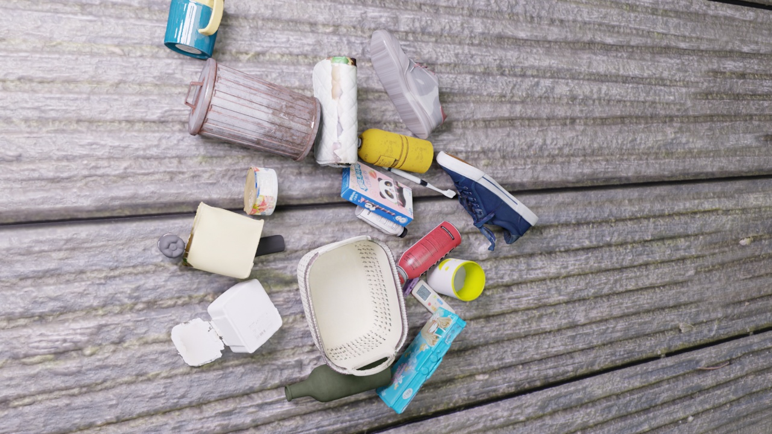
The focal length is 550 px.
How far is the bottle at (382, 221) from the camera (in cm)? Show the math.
Edge pixels: (354, 210), (405, 235)
Actual size ~ 11.5 cm
Size in pixels = sqrt((405 - 354)**2 + (235 - 210)**2) = 57 px
Distance from the camera = focal length * actual size / size in pixels = 550 * 11.5 / 57 = 111.0 cm
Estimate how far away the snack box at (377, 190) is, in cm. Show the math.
Edge pixels: (342, 175), (413, 210)
Actual size ~ 15.6 cm
Size in pixels = sqrt((413 - 342)**2 + (210 - 175)**2) = 79 px
Distance from the camera = focal length * actual size / size in pixels = 550 * 15.6 / 79 = 108.6 cm
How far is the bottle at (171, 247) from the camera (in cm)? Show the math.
Edge pixels: (158, 245), (185, 245)
Actual size ~ 4.6 cm
Size in pixels = 185 - 158 = 27 px
Distance from the camera = focal length * actual size / size in pixels = 550 * 4.6 / 27 = 93.7 cm
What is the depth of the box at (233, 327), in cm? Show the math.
Edge pixels: (183, 360), (271, 300)
Actual size ~ 18.7 cm
Size in pixels = sqrt((271 - 183)**2 + (360 - 300)**2) = 107 px
Distance from the camera = focal length * actual size / size in pixels = 550 * 18.7 / 107 = 96.1 cm
